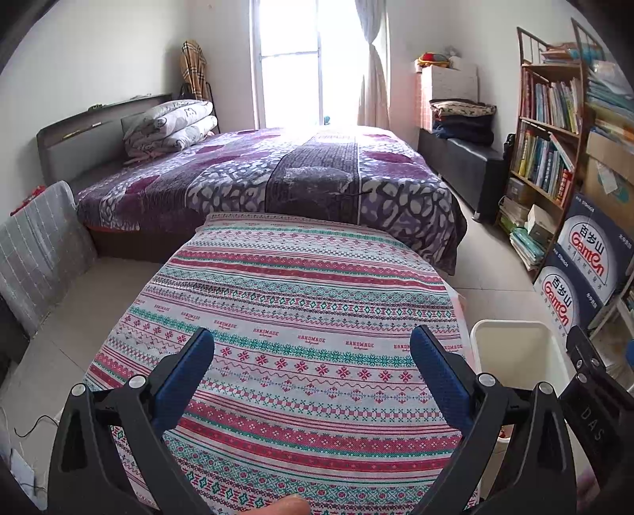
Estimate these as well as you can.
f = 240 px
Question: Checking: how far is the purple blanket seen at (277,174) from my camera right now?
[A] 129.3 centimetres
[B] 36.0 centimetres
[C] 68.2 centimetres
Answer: [C] 68.2 centimetres

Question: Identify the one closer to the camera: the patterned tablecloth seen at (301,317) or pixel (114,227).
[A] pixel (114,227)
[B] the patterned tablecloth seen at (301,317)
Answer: [B] the patterned tablecloth seen at (301,317)

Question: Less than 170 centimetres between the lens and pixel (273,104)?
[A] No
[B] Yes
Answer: [A] No

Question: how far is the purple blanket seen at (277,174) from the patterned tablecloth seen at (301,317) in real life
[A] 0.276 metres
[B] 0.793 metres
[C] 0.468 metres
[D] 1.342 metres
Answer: [C] 0.468 metres

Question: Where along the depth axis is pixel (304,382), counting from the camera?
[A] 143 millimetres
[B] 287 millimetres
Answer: [B] 287 millimetres

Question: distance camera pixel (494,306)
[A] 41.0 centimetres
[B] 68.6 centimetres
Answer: [B] 68.6 centimetres

